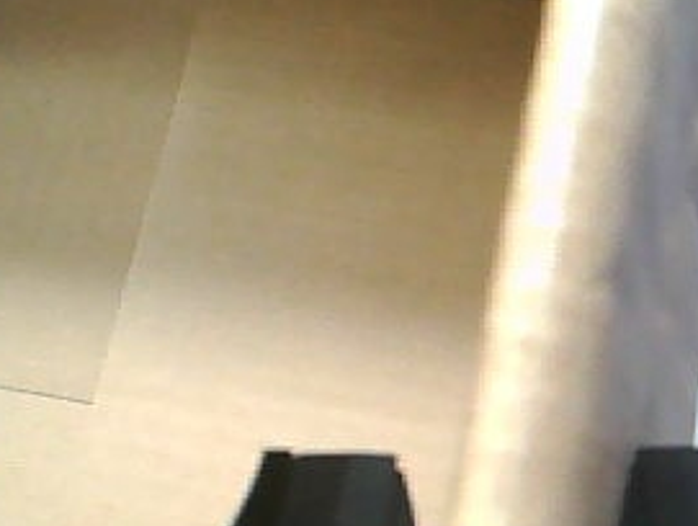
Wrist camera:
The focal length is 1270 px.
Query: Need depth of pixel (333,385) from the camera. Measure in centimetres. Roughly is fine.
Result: Approximately 31 cm
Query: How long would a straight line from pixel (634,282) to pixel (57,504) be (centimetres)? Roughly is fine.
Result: Approximately 25 cm
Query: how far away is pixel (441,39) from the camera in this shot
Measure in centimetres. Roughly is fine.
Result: Approximately 33 cm
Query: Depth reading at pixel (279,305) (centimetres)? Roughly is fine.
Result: Approximately 33 cm
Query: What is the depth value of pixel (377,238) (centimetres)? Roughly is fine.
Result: Approximately 32 cm
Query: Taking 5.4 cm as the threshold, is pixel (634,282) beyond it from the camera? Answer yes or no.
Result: Yes
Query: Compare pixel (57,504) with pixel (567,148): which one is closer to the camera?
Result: Pixel (567,148)
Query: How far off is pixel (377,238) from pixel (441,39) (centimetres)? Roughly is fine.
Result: Approximately 6 cm
